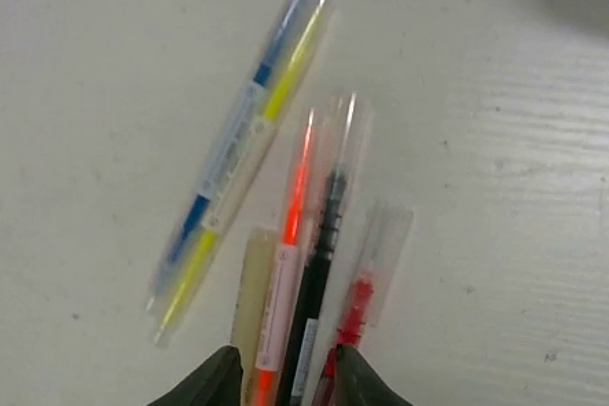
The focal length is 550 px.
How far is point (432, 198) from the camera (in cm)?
19.5
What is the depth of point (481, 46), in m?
0.190
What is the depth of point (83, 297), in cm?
24.2
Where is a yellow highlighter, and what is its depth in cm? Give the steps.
Location: (226, 205)
Endpoints: (154, 341), (325, 11)
Span in pixels = sqrt((325 - 154)**2 + (341 - 11)**2) = 372 px
True span ~ 14.9 cm
Depth = focal length * true span / span in pixels = 550 * 14.9 / 372 = 22.0 cm
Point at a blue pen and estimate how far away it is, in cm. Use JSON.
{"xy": [250, 99], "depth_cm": 21.2}
